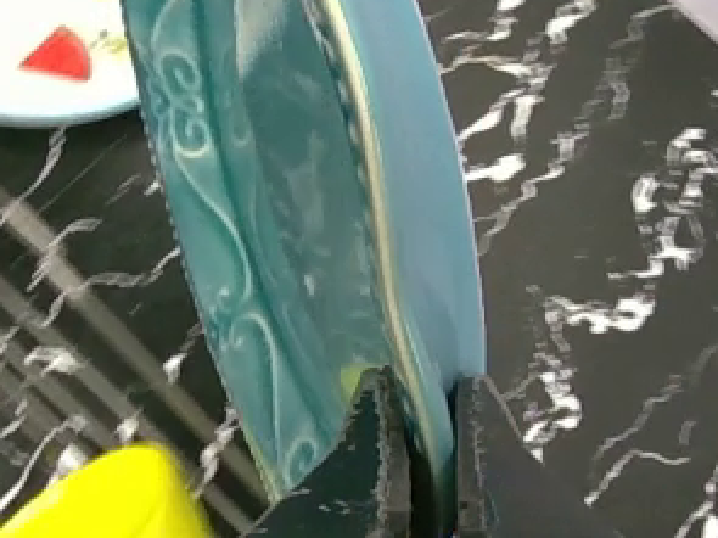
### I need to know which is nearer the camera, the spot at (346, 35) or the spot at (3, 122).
spot at (346, 35)

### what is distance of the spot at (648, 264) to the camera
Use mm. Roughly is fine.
532

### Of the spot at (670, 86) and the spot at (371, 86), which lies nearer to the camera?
spot at (371, 86)

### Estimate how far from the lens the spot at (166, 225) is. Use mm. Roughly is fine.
464

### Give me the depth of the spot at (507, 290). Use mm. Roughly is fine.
502

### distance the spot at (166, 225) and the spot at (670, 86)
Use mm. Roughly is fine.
321

